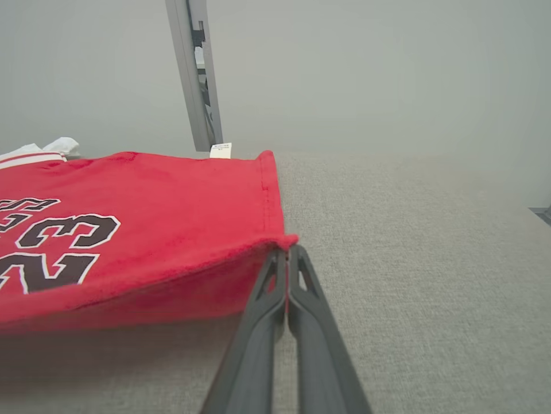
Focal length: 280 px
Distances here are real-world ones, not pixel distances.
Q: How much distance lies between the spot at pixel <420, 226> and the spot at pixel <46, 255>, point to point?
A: about 30.0 cm
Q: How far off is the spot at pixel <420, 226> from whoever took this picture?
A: about 24.7 cm
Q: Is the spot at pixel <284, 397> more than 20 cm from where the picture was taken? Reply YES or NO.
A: NO
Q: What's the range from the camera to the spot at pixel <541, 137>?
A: about 64.6 cm
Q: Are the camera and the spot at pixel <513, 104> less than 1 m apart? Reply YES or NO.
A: YES
